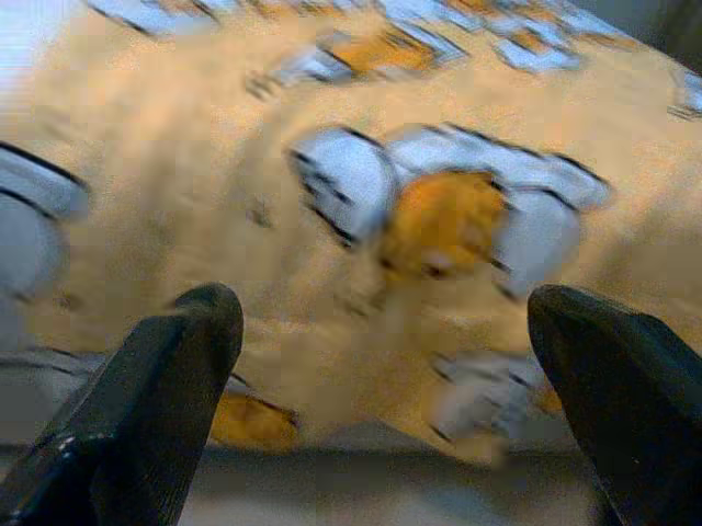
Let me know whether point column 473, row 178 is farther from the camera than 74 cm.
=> no
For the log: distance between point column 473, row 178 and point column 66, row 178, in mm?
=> Best guess: 384 mm.
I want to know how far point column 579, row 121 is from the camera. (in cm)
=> Its depth is about 53.4 cm.
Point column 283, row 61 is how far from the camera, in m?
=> 0.487 m or so.
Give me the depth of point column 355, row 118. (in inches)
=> Point column 355, row 118 sits about 17.6 in away.
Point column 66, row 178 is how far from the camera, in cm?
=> Looks like 40.2 cm.
